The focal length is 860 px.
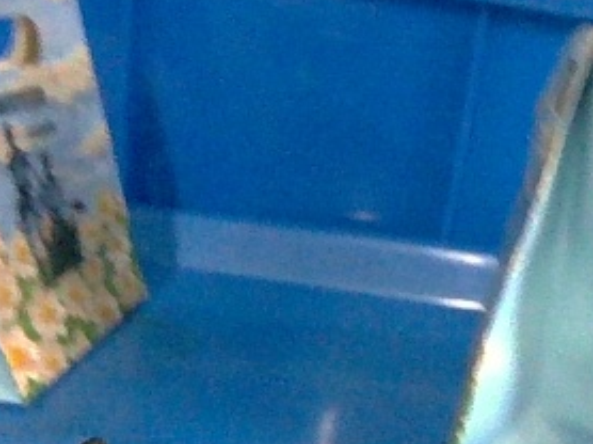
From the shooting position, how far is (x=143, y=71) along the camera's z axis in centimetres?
49.5

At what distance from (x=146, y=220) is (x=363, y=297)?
0.448 ft

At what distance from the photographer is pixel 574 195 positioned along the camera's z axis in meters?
0.26

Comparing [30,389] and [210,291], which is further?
[210,291]

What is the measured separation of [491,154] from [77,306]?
230mm

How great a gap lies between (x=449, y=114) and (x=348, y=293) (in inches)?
4.44

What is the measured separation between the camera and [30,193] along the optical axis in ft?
1.19

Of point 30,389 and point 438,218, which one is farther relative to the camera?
point 438,218

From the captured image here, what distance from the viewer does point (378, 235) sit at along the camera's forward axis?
1.594 feet

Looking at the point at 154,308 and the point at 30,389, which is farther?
the point at 154,308

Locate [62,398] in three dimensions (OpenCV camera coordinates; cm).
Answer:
(-9.1, 7.0, 34.5)

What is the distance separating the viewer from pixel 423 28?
454mm

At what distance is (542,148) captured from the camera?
277 mm

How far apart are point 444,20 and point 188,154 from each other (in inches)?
6.47

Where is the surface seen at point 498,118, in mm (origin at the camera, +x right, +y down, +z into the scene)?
(110, -56, 459)

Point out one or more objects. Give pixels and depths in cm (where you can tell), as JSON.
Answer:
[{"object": "shallow blue tray", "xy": [297, 398]}, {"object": "flower gift bag", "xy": [540, 325], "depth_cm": 27.5}]

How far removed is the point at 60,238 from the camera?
1.249 ft

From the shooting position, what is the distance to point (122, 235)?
43.4cm
